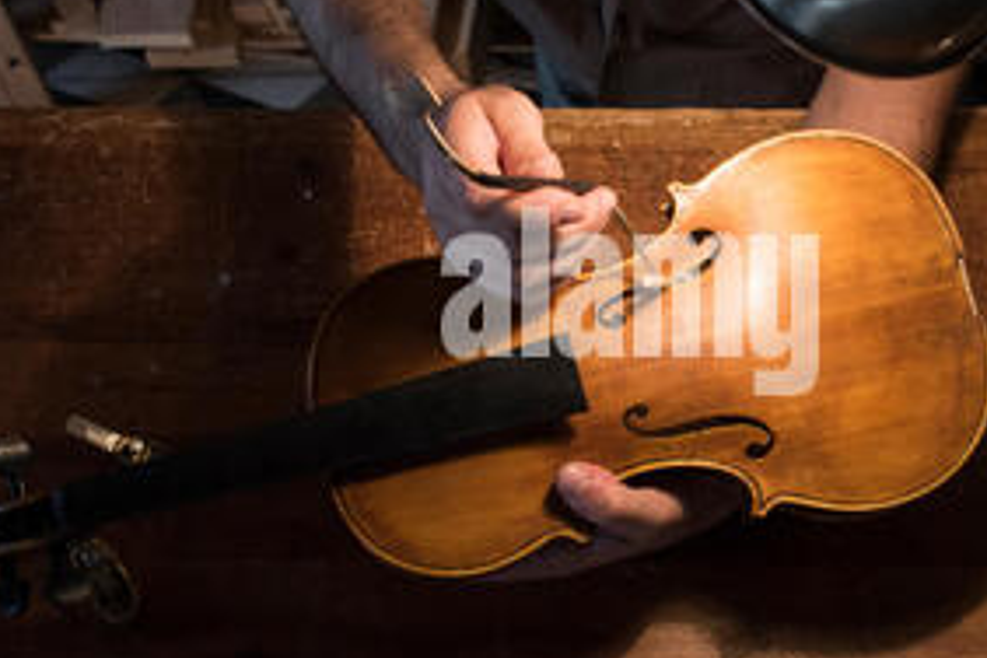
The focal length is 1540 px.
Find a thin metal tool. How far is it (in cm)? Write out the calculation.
Pixel: (519, 180)
Edge pixels: (425, 124), (649, 264)
Apparent span = √((649 - 425)² + (264 - 124)²) = 264 px
Real span ≈ 14.0 cm
Depth = focal length · real span / apparent span = 1540 · 14.0 / 264 = 81.7 cm
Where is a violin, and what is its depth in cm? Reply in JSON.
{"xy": [582, 383], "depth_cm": 81.4}
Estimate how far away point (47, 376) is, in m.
0.90
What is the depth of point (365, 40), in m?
0.95
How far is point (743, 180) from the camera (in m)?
0.86
